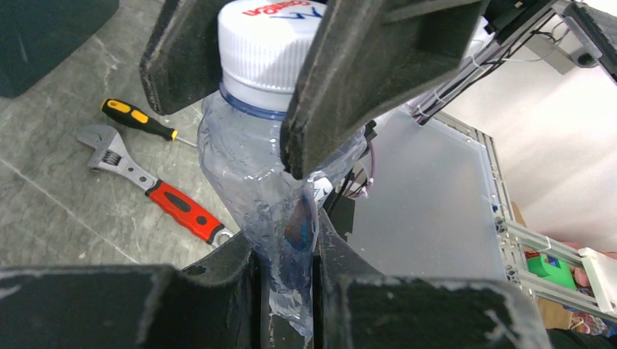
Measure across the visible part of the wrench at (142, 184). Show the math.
Real span ≈ 22.9 cm
Endpoints: (80, 128), (209, 243)
Span in the image = √((209 - 80)² + (243 - 128)²) = 173 px
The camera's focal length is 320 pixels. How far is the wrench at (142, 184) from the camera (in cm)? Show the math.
Depth = focal length · real span / span in the image = 320 · 22.9 / 173 = 42.4 cm
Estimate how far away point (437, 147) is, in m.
0.768
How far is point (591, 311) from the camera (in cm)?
69.8
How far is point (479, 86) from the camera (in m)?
0.830
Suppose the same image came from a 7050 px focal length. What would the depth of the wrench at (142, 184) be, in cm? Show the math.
Depth = focal length · real span / span in the image = 7050 · 22.9 / 173 = 933.2 cm
